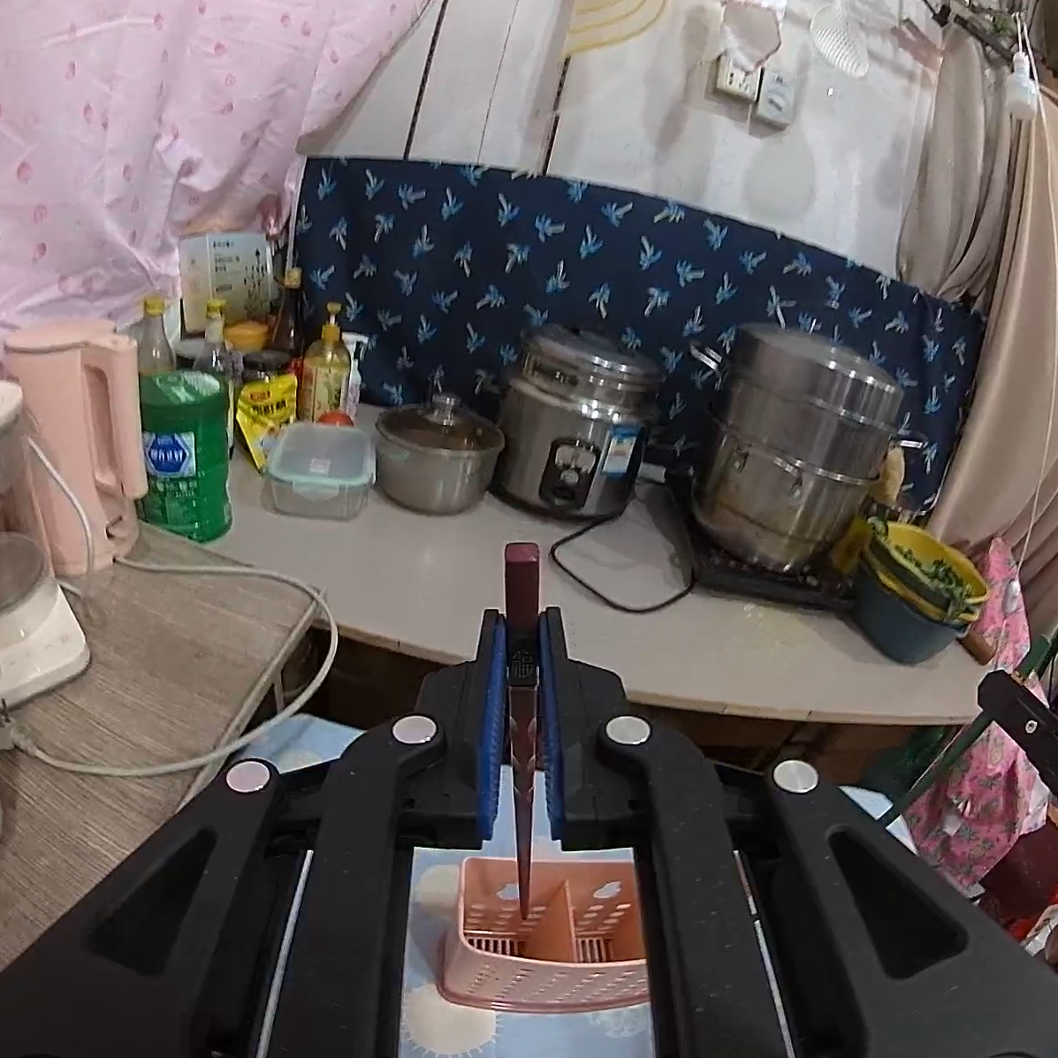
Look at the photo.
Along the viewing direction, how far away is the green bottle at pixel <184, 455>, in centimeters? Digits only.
50.9

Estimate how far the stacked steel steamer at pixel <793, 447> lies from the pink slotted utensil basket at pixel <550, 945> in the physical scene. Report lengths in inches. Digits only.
24.3

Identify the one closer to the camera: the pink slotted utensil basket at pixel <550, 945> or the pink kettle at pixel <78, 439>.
pink slotted utensil basket

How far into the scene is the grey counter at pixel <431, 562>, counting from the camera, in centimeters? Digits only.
66.0

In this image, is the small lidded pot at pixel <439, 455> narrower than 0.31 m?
yes

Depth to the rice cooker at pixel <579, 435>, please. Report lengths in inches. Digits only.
29.5

